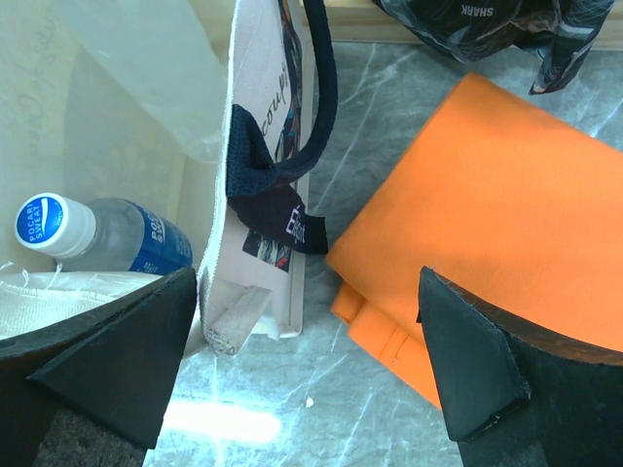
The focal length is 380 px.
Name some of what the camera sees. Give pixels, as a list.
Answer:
- bag [255, 281]

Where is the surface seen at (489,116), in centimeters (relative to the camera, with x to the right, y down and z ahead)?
(16.2, -11.0, 36.2)

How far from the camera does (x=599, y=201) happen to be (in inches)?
13.28

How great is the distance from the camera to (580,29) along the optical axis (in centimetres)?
26.6

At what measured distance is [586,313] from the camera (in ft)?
1.023

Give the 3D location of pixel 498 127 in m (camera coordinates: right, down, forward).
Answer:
(0.170, -0.098, 0.359)

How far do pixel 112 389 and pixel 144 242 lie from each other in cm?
15.4

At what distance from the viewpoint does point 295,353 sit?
0.359m

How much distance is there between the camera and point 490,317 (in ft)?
0.304

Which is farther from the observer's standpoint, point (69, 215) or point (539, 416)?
point (69, 215)

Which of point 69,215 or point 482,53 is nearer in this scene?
point 69,215

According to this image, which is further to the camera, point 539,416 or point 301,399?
point 301,399

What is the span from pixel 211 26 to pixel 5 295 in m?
0.371

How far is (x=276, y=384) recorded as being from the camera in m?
0.353

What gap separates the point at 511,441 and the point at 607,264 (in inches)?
12.73

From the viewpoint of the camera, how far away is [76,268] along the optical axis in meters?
0.207

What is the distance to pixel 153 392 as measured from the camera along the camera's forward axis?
0.371 ft
